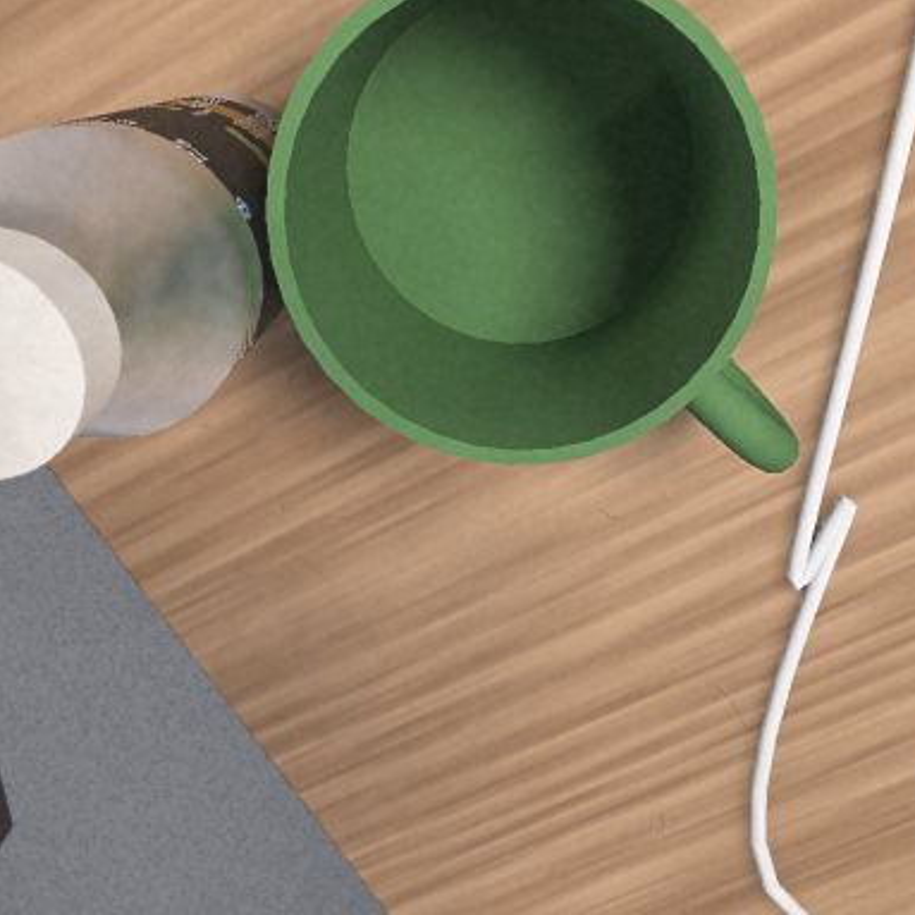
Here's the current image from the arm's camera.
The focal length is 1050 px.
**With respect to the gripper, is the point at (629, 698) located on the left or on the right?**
Should be right.

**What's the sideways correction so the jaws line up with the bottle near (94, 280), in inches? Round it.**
My estimate is 2 in to the left.

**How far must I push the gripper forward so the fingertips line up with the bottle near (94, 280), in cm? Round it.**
Still 4 cm.

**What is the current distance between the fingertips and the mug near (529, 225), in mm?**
The mug near (529, 225) is 159 mm away.

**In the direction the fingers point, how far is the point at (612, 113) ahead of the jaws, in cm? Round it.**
16 cm or so.

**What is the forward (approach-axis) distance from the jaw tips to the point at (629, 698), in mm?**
About 157 mm along the axis.

